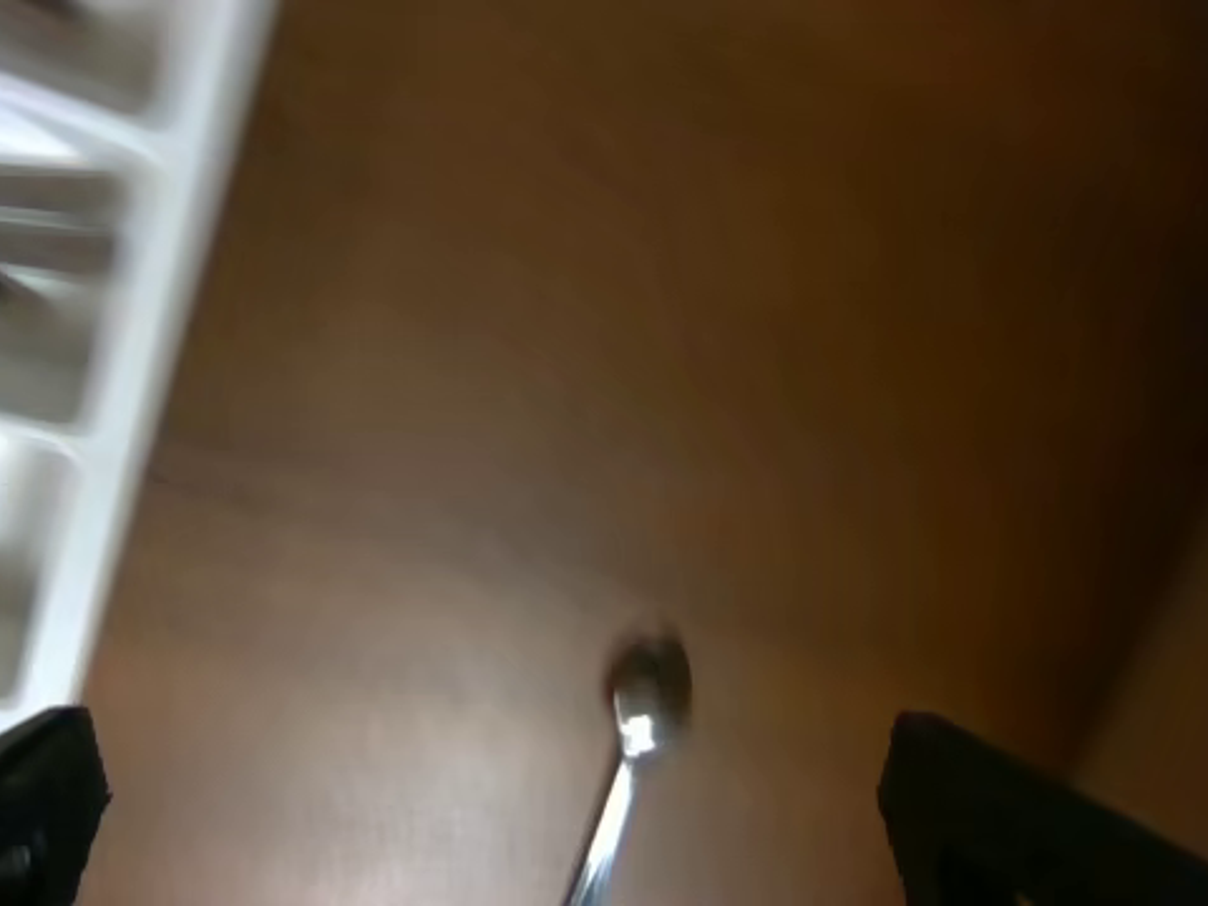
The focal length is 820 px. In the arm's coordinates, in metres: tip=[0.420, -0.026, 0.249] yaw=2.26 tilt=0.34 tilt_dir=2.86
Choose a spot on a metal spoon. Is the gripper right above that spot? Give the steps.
Metal spoon: pixel (650, 675)
Going straight down, the gripper lands at: (311, 391)
Error right in the picture ~ 0.162 m
Error up in the picture ~ -0.152 m
Picture right, in the arm's axes = (cos(yaw), sin(yaw)) = (cos(2.26), sin(2.26)) = (-0.636, 0.772)
Picture up, in the arm's axes = (-sin(yaw), cos(yaw)) = (-0.772, -0.636)
Move = error right * picture right + error up * picture up = 0.162 * (-0.636, 0.772) + (-0.152) * (-0.772, -0.636) = (0.014, 0.222) m
New position = tip + move = (0.420, -0.026) + (0.014, 0.222) = (0.434, 0.196) m
Distance to move = sqrt(0.014**2 + 0.222**2) = 0.222 m
Lined up (within 0.02 m)? 0.222 >= 0.02, so no
